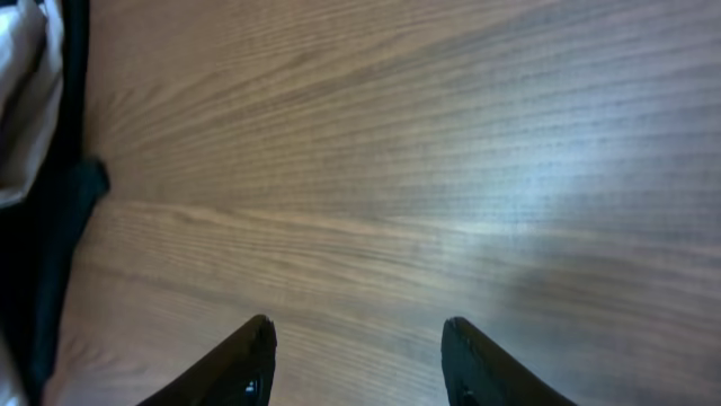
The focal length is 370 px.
**Question:** Tell me whether the surface at (x=228, y=232) is closer to the camera than the surface at (x=135, y=332). (Y/N)
**Answer:** Y

**Question:** I'd like to know how much farther the surface at (x=101, y=318) is than the surface at (x=466, y=190) from where the camera is. Round it.
**Answer:** 19 cm.

**Question:** Depth of the surface at (x=493, y=240) from the viewer? Round it.
**Answer:** 21 cm or so.

